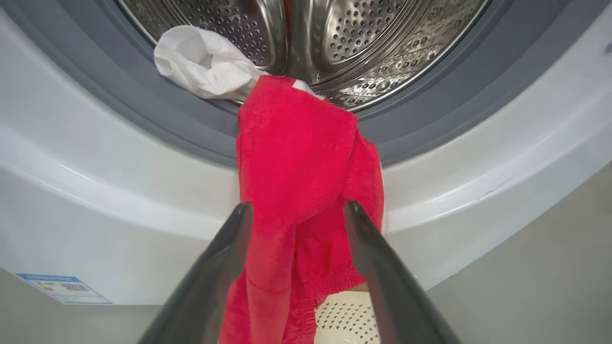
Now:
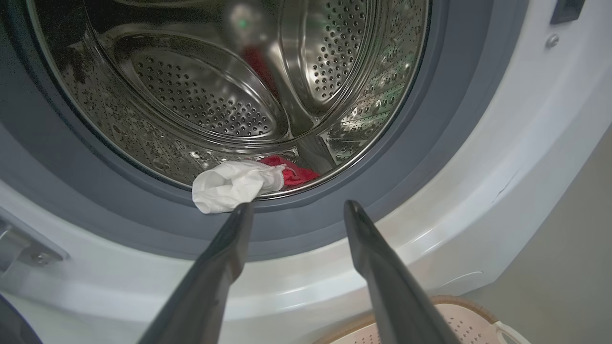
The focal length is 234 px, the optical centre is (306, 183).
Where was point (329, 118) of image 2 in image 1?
[331, 81]
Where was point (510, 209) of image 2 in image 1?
[488, 214]
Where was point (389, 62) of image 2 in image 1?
[414, 48]
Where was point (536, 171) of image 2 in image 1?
[532, 181]
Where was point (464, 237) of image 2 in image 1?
[431, 229]
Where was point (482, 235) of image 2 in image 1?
[448, 233]
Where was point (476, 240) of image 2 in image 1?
[440, 238]
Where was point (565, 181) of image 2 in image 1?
[550, 202]
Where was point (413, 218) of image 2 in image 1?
[396, 187]
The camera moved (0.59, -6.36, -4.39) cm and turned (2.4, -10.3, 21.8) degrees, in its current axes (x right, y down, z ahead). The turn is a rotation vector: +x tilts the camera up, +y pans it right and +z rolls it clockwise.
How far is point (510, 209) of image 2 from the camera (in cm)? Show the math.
Same point in image 1: (488, 214)
Lens distortion: too large to triangulate
Depth by eye ≈ 23.6 cm
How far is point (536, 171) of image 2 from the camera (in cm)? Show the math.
Same point in image 1: (532, 181)
Lens distortion: too large to triangulate
Depth by eye ≈ 20.5 cm
